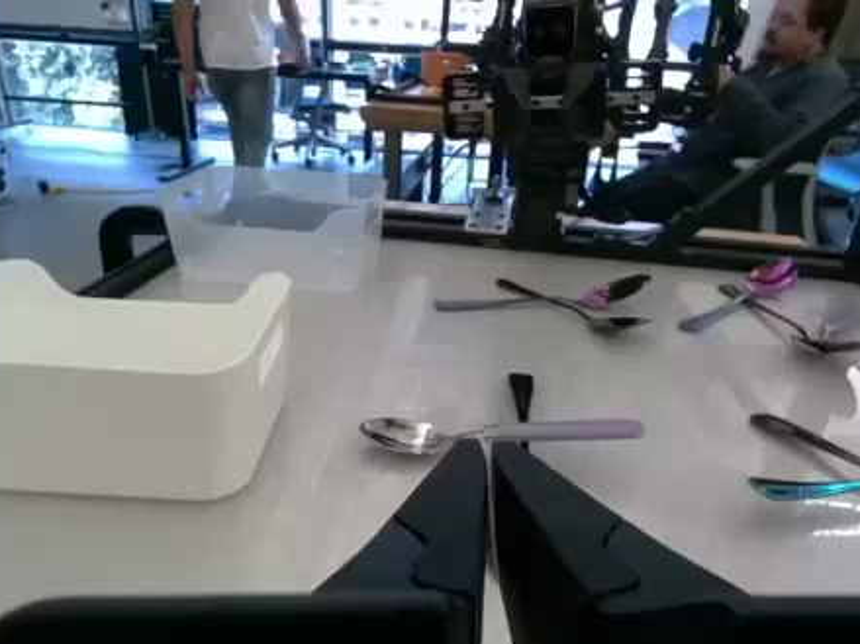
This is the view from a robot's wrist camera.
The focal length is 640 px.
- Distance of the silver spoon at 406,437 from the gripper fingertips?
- roughly 27.8 centimeters
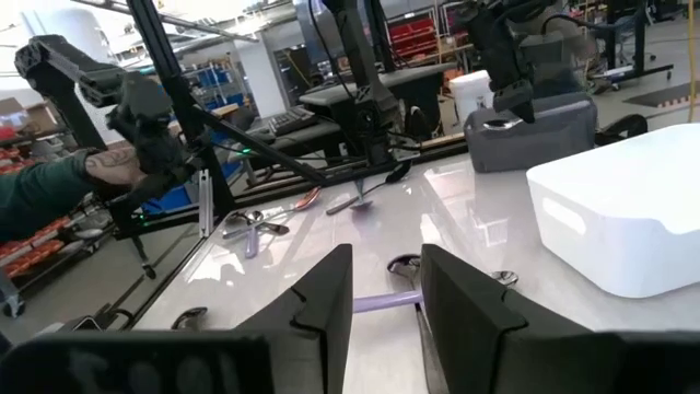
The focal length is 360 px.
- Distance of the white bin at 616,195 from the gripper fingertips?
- roughly 39.1 centimeters
